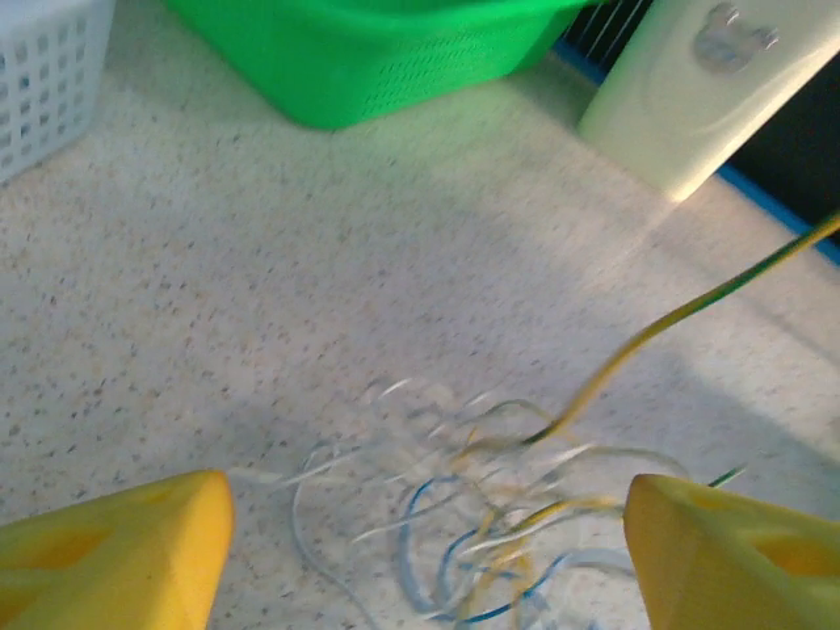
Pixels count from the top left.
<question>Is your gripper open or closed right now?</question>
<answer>My gripper is open, with its two yellow fingers spread apart.</answer>
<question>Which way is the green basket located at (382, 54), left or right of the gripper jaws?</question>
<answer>left</answer>
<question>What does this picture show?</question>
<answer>It shows a tangle of thin white, blue and yellow strands on a speckled surface between my yellow gripper fingers, with baskets and a pale container further back.</answer>
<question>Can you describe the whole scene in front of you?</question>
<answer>I'm looking down at a pale speckled surface with a loose tangle of thin white, blue, yellow and green strands near my two yellow fingers. A yellow and green cord runs from the tangle off to the right. Behind it are a white basket with holes, a bright green basket, and a cream container with a shiny bear-shaped emblem.</answer>
